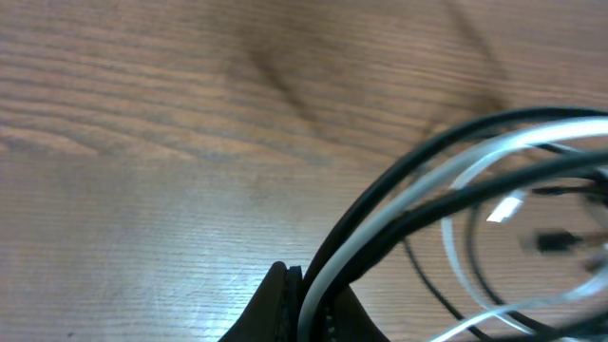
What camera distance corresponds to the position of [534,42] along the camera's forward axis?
293mm

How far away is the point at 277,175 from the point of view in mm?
257

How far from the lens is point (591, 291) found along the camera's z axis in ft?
1.027

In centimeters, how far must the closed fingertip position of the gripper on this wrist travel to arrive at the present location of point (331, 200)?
17.1

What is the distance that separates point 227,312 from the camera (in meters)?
0.254

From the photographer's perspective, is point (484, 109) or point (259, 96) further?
point (484, 109)

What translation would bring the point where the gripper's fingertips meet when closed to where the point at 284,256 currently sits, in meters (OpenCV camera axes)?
(-0.017, 0.038, 0.165)

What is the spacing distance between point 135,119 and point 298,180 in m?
0.137

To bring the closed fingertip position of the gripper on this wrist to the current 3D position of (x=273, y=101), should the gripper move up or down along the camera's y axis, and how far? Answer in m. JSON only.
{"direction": "up", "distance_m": 0.092}

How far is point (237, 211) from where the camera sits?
0.252 m

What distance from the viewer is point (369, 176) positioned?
270 mm

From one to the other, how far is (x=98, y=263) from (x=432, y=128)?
11.78 inches

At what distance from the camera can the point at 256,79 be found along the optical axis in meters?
0.251

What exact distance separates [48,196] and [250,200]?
0.149m

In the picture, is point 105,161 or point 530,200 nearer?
point 105,161

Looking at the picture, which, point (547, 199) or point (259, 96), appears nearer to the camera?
point (259, 96)

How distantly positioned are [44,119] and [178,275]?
15.5cm

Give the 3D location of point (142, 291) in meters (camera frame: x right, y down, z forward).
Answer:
(-0.130, 0.095, 0.242)

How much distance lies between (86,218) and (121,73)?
114 mm

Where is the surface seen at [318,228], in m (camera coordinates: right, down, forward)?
(0.011, 0.048, 0.264)

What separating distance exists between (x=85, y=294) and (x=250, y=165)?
0.161 m

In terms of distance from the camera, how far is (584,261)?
31.0 cm

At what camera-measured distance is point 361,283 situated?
27.2cm

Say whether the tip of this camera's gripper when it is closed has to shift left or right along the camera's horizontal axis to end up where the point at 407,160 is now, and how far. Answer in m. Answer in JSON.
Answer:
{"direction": "right", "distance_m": 0.091}

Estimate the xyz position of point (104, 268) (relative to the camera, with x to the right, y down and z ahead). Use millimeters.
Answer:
(-156, 75, 237)
